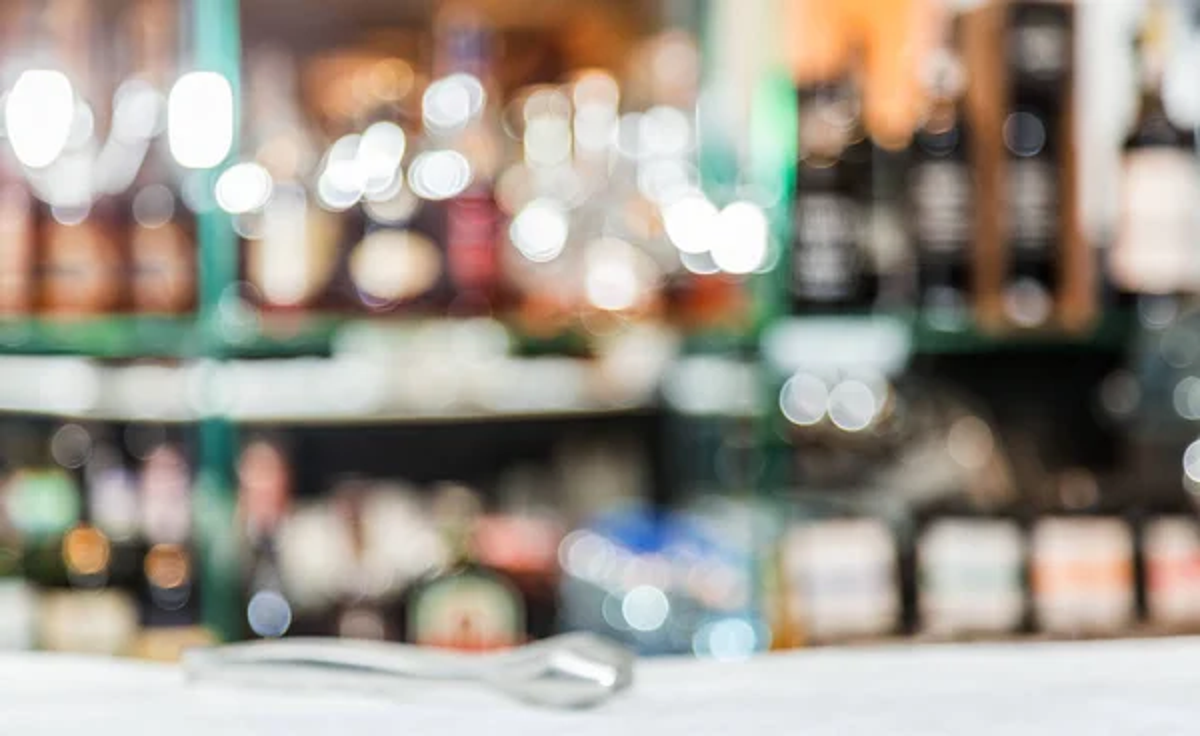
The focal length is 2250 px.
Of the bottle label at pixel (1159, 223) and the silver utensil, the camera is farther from the bottle label.
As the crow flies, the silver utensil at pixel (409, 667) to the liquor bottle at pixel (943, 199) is 1.13 m.
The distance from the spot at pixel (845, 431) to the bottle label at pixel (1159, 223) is 0.35 m.
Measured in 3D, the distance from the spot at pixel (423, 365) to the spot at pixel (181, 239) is 0.27 m.
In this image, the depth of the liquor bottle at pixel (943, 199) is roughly 2.07 m.
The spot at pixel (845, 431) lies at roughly 2.12 m from the camera.
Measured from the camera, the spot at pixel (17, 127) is 2.35 m away.
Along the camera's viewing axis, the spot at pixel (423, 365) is 2.20 m out.
